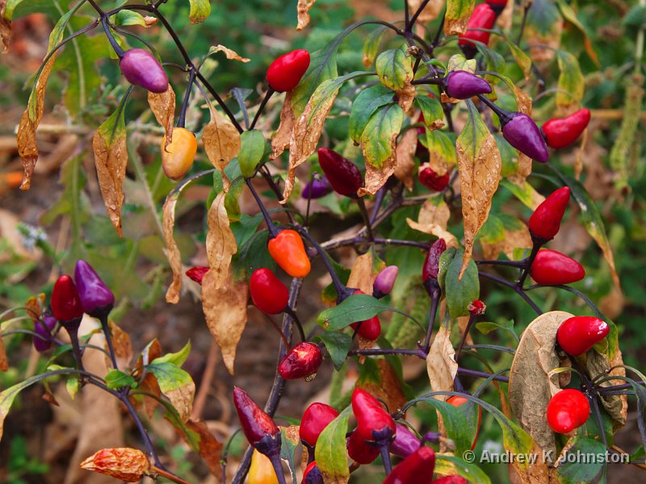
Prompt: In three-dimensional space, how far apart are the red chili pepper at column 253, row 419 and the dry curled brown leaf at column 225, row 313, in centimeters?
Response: 5.3 centimetres

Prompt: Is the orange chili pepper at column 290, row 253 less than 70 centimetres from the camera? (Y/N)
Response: Y

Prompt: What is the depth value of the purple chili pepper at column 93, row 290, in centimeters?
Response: 40.3 centimetres

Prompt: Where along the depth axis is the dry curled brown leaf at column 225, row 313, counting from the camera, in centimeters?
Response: 39.2 centimetres

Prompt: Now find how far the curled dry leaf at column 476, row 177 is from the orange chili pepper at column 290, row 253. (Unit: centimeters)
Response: 7.3 centimetres

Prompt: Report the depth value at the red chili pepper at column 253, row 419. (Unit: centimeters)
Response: 35.1 centimetres

